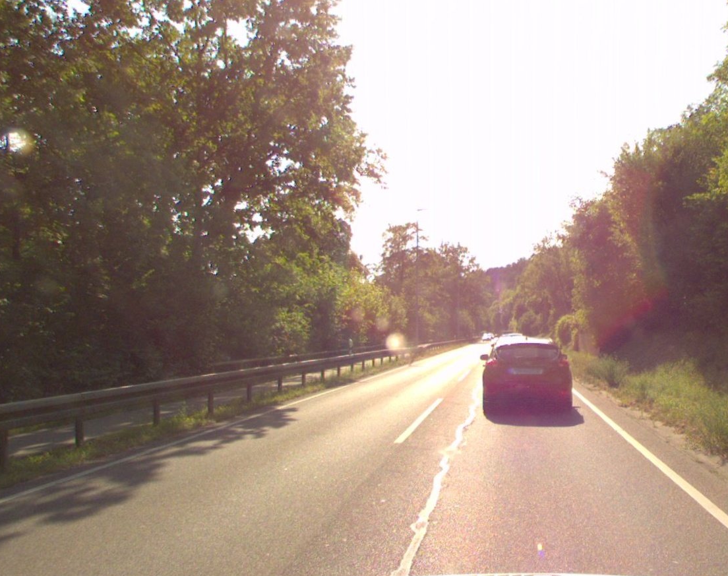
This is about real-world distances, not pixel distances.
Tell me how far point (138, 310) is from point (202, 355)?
279 centimetres

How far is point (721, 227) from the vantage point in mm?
14182

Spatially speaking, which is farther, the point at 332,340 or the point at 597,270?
the point at 332,340

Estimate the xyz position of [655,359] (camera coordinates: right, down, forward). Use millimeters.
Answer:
(9541, 2280, 19363)

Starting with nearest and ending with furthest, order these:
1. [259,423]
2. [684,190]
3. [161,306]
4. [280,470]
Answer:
[280,470], [259,423], [684,190], [161,306]

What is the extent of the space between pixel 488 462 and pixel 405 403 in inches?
270

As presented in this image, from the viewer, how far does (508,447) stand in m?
8.15

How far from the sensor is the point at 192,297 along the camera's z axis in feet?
64.6

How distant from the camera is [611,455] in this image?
7.31 metres

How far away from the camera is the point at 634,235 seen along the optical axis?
2086 centimetres

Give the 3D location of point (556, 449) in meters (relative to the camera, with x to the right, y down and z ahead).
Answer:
(2.50, 2.07, 7.88)

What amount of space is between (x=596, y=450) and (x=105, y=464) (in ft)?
20.3

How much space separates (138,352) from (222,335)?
5.99 m

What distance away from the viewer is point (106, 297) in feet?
53.9

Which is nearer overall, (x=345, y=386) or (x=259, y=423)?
(x=259, y=423)

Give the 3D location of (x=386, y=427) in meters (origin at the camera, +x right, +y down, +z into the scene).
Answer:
(0.43, 2.28, 10.56)

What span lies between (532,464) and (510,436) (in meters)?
1.99

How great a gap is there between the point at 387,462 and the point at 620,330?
72.5ft

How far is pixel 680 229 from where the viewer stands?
17096 millimetres

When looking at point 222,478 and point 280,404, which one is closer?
point 222,478

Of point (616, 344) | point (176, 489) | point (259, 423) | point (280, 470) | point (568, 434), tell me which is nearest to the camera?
point (176, 489)

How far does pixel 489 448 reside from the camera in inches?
322

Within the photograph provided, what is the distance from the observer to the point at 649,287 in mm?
24880
